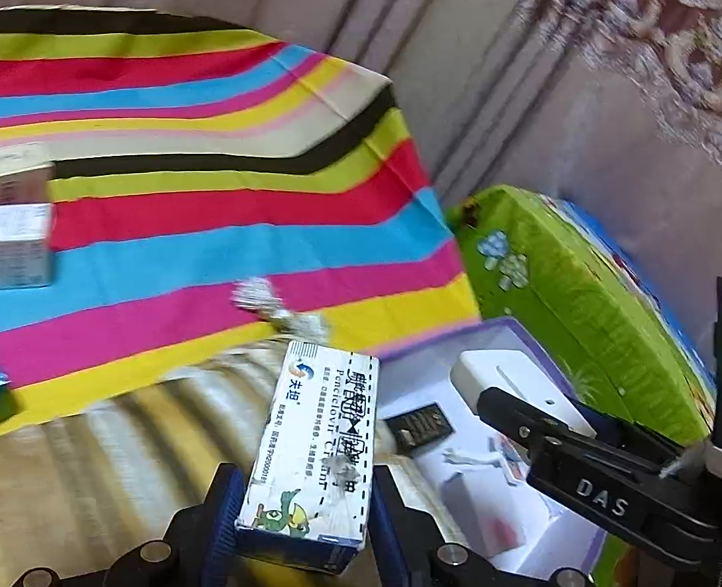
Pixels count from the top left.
What's the distance to the medicine carton at (319, 446) from the camera position (meters)? Reply in plain English. -> About 0.100 m.
If you stretched a string from the point at (291, 553) straight to the medicine carton at (319, 446), how long would it be (meters)? Reply in plain English. -> Somewhere around 0.029 m.
What is the distance between the camera and the point at (457, 105) (meters)? Reply in plain English. -> It's roughly 1.007 m from the lens.
Who is nearer to the camera, the point at (291, 553) or the point at (6, 410)? Reply in plain English. -> The point at (291, 553), I think.
Compute the depth of the point at (140, 117) in camera coordinates. Measure in meters. Reply in plain English. -> Its depth is about 0.444 m.
